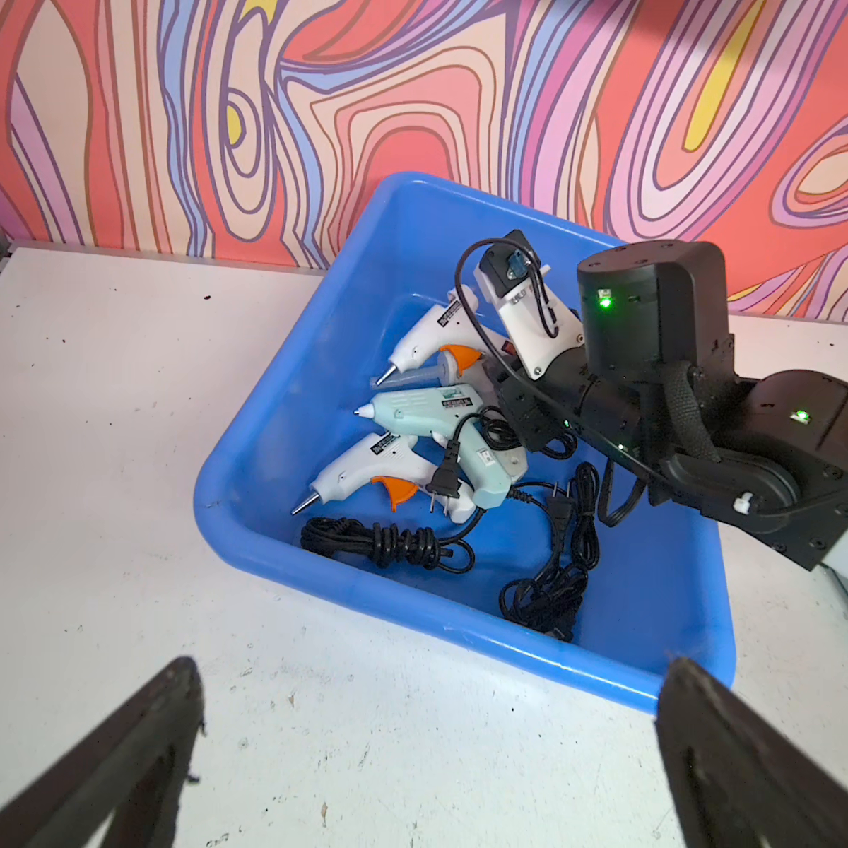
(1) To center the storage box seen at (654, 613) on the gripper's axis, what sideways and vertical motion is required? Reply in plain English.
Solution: Go 147 millimeters right and 158 millimeters down.
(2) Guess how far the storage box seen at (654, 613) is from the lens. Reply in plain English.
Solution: I'd estimate 308 millimeters.
